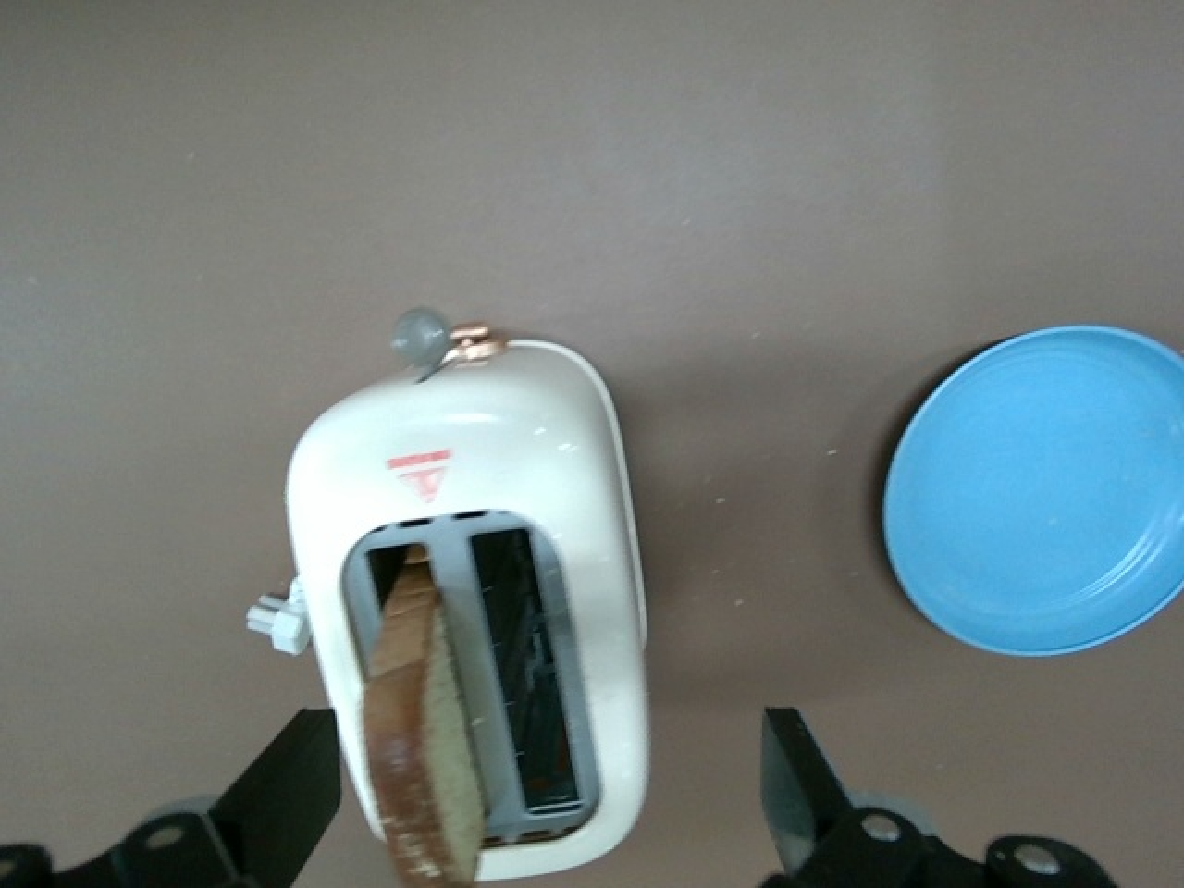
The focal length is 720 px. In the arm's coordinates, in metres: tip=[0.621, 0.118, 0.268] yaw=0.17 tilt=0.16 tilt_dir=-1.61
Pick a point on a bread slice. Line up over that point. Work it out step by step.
Bread slice: at (417, 731)
Going straight down, the gripper lands at: (580, 542)
Error right in the image ≈ -0.051 m
Error up in the image ≈ -0.044 m
Image right, in the arm's axes = (cos(yaw), sin(yaw)) = (cos(0.17), sin(0.17)) = (0.986, 0.169)
Image up, in the arm's axes = (-sin(yaw), cos(yaw)) = (-0.169, 0.986)
Move = error right * image right + error up * image up = -0.051 * (0.986, 0.169) + (-0.044) * (-0.169, 0.986) = (-0.043, -0.052) m
Goal = tip + move = (0.621, 0.118) + (-0.043, -0.052) = (0.578, 0.066) m
Distance to move = sqrt((-0.043)^2 + (-0.052)^2) = 0.067 m
Lined up already (within 0.02 m)? 0.067 >= 0.02, so no
